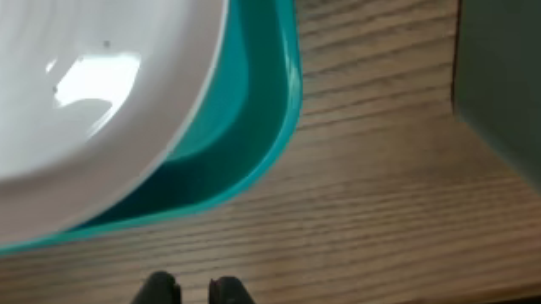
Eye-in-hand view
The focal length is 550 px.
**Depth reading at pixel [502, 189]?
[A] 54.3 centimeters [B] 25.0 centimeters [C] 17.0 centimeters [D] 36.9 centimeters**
[B]

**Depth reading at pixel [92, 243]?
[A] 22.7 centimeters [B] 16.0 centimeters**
[A]

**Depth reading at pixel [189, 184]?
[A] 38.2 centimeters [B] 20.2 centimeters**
[B]

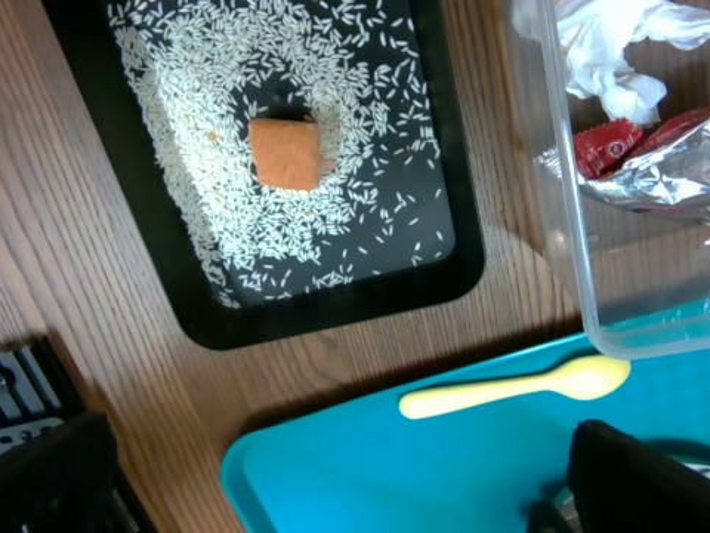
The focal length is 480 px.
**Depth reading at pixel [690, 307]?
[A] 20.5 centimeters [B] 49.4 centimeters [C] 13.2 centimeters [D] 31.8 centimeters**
[D]

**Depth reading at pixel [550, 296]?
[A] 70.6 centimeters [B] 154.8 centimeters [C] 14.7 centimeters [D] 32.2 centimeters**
[D]

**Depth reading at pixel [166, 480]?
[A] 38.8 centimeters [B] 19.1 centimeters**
[A]

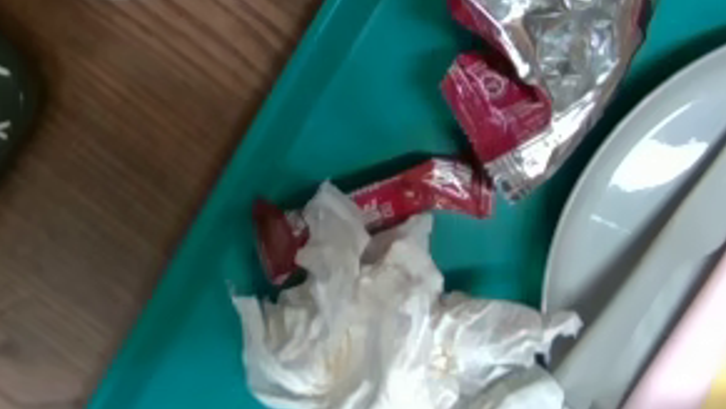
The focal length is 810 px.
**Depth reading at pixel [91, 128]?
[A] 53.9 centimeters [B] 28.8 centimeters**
[B]

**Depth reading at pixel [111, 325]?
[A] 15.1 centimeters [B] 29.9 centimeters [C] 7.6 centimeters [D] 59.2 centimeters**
[B]

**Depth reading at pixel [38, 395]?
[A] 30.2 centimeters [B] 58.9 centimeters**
[A]

